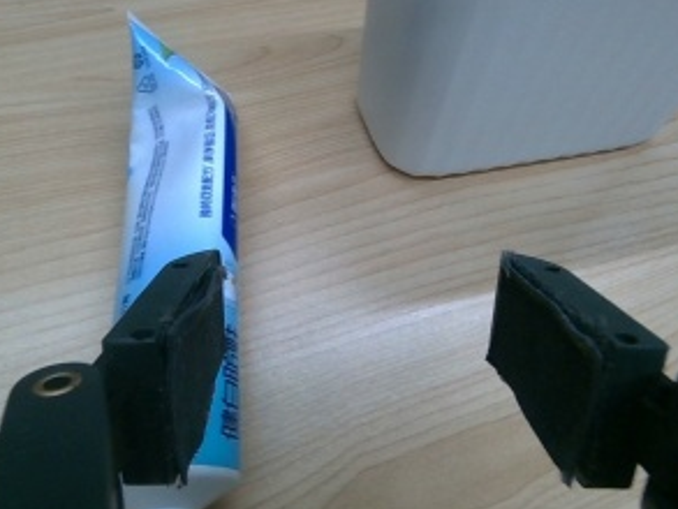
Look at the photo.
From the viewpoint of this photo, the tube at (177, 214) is 159mm away.
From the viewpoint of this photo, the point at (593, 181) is 236mm away.
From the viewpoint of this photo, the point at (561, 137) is 222mm away.
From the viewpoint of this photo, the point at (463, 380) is 176mm away.
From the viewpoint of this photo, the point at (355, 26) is 288mm away.
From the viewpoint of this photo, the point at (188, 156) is 175mm away.
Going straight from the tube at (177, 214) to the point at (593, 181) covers 186mm.
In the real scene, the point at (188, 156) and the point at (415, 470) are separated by 129mm, point to point.
